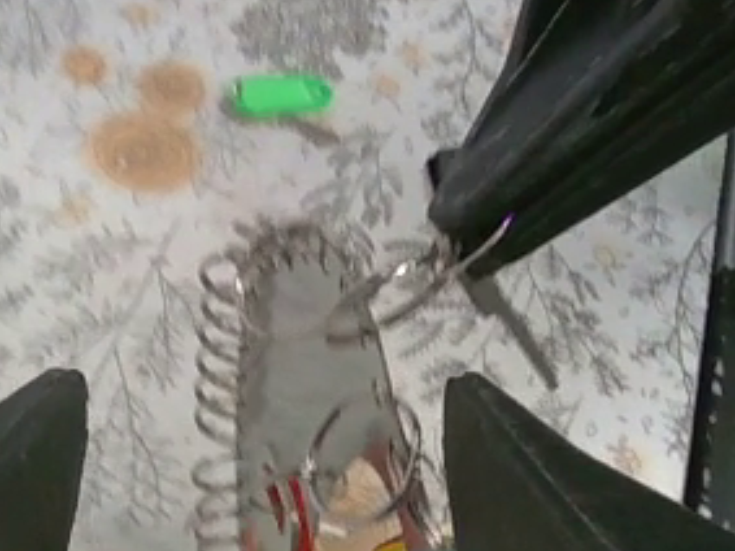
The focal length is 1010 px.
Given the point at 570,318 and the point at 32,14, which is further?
the point at 32,14

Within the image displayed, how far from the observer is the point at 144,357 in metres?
0.341

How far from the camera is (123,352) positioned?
1.116ft

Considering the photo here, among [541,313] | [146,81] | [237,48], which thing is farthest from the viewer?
[237,48]

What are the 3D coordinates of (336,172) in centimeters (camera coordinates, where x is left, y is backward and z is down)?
(1.4, -41.9, -4.3)

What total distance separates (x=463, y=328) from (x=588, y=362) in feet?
0.160

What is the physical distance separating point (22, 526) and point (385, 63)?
1.258 ft

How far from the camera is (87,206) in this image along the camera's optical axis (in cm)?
37.5

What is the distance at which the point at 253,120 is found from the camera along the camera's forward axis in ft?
1.396

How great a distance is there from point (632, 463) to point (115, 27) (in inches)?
11.09

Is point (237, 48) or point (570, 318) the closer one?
point (570, 318)

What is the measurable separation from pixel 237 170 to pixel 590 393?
16.2 cm

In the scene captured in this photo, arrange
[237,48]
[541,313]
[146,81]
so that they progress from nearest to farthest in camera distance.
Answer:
[541,313], [146,81], [237,48]

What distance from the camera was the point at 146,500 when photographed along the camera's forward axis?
31.0 centimetres

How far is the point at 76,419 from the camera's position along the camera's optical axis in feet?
0.466

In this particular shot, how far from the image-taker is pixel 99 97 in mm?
413

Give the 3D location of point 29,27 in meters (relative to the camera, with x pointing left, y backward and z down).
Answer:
(0.148, -0.429, -0.108)

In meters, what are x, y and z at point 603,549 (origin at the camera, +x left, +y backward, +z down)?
(-0.020, -0.086, 0.023)

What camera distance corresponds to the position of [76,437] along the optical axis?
14.3 cm

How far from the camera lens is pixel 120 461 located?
31.5 centimetres

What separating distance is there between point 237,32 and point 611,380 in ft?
0.738

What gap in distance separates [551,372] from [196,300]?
13.4 cm
